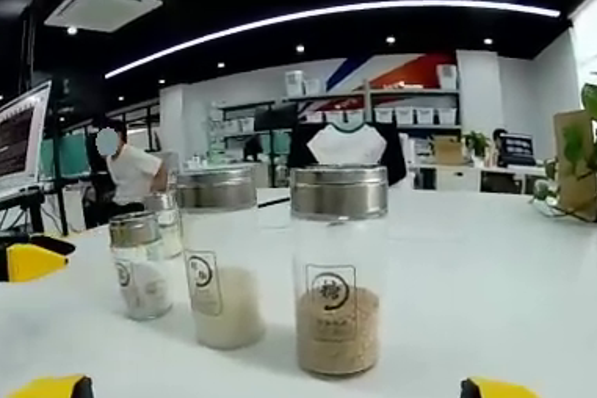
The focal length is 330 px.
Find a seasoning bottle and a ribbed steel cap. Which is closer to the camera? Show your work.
Seasoning bottle: pixel (133, 234), depth ≈ 24.7 cm
Ribbed steel cap: pixel (350, 191), depth ≈ 15.6 cm
Compare the depths: 15.6 < 24.7
Closer: ribbed steel cap
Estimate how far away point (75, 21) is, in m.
2.333
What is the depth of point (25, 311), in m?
0.271
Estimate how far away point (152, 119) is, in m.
5.577
